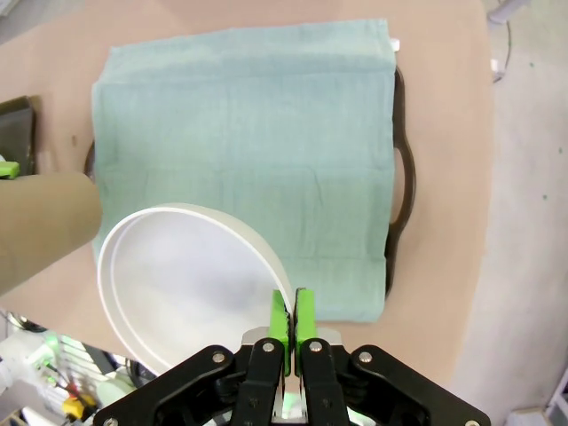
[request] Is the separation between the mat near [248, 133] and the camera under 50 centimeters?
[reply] Yes
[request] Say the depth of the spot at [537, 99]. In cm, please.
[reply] 106.3 centimeters
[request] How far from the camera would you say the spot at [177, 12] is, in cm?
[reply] 36.2 centimeters
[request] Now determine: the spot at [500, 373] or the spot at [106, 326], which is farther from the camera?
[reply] The spot at [500, 373]
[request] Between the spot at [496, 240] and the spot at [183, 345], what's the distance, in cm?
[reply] 143.9 centimeters
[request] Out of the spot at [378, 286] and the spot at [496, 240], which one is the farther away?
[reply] The spot at [496, 240]
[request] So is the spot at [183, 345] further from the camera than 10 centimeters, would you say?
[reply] Yes
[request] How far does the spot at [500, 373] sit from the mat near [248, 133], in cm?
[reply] 179.5 centimeters
